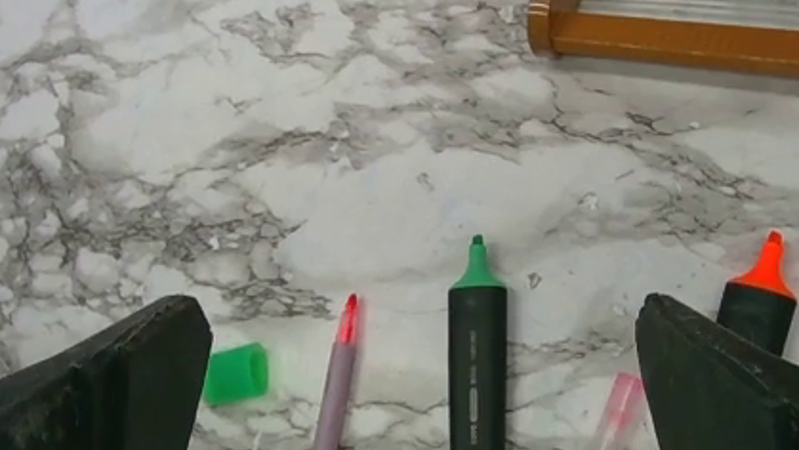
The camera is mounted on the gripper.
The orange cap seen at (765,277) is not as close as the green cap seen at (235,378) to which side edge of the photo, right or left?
Left
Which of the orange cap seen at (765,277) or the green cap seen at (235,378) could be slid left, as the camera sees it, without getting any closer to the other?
The green cap
